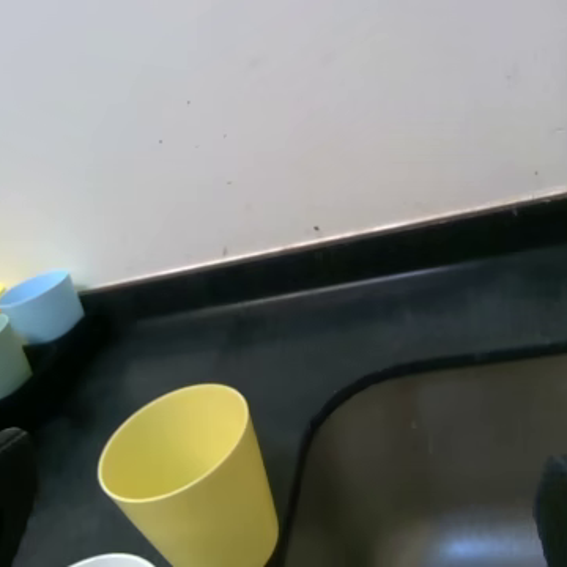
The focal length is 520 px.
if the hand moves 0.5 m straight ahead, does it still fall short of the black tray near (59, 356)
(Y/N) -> N
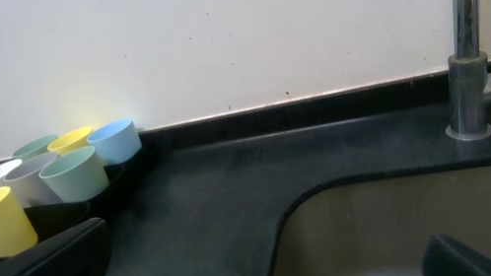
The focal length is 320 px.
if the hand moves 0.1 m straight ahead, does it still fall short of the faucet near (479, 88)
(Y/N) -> Y
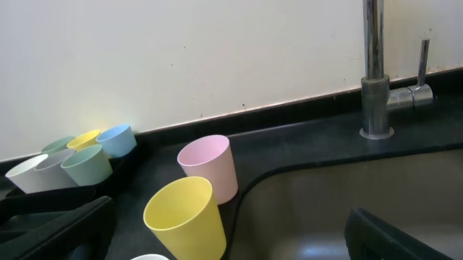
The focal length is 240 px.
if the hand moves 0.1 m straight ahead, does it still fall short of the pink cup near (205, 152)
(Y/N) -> Y
